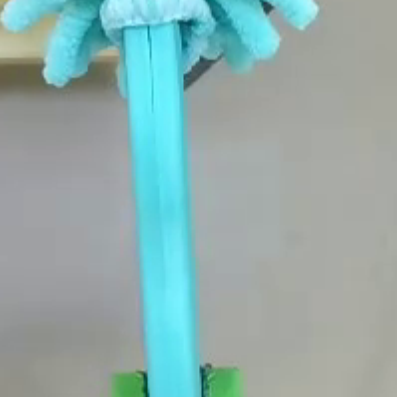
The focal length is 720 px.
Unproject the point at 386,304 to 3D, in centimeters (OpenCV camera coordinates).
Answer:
(15.3, 8.5, 57.3)

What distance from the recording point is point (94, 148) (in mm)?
522

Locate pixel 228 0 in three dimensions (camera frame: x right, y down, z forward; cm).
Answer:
(0.6, -3.5, 12.7)

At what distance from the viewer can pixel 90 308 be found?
20.33 inches

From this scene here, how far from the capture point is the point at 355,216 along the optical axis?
56.9 centimetres

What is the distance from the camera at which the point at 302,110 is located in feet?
1.842

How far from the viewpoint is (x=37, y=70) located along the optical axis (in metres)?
0.515

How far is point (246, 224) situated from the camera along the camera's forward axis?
0.547 meters

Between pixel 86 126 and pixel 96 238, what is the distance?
0.268 feet

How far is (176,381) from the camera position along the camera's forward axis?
12.4cm

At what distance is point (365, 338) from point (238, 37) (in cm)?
47.4

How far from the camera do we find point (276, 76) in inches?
21.96

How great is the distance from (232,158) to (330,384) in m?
0.194

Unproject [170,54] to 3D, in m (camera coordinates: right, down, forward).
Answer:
(-0.004, -0.024, 0.120)

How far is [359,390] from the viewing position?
1.854ft

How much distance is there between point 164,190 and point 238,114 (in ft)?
1.421
